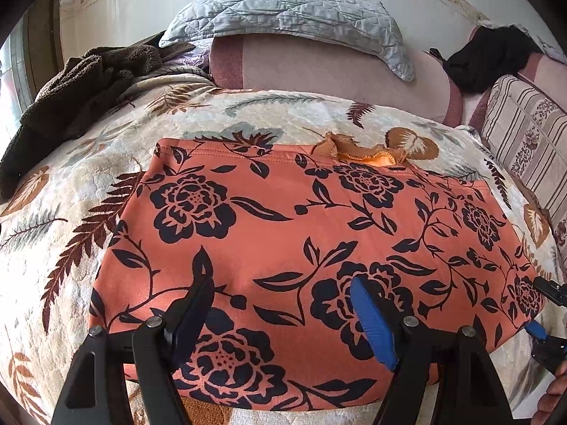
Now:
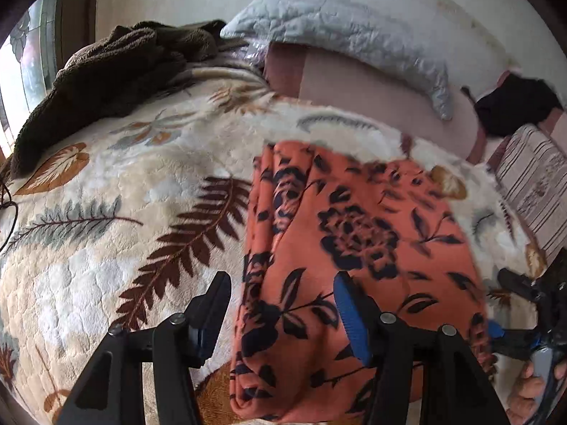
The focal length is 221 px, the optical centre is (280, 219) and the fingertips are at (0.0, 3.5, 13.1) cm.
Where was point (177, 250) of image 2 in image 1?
[83, 237]
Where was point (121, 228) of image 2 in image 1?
[56, 227]
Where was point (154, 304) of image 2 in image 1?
[64, 280]
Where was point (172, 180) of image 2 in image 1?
[91, 182]
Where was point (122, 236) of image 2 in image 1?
[55, 232]
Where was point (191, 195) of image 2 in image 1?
[103, 192]
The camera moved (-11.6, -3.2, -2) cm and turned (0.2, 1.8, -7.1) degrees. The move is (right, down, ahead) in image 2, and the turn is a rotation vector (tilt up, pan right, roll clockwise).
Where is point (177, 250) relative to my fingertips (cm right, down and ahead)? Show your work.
In image 1: (83, 237)
Lens distortion: too large to triangulate
Depth ≈ 16.8 cm
Right of the camera ≈ -8.6 cm
Down from the camera ≈ 2.6 cm
From the fingertips = (right, down, depth) − fingertips = (-8.6, 2.6, 16.8) − (0.0, 3.5, 13.1) = (-8.6, -0.9, 3.7) cm
Between the fingers? no
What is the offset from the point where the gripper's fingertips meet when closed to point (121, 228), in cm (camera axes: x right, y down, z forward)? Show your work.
In image 1: (56, 227)
Lens distortion: too large to triangulate
Depth ≈ 16.5 cm
Right of the camera ≈ -14.7 cm
Down from the camera ≈ 0.9 cm
From the fingertips = (right, down, depth) − fingertips = (-14.7, 0.9, 16.5) − (0.0, 3.5, 13.1) = (-14.7, -2.6, 3.4) cm
Between the fingers? no
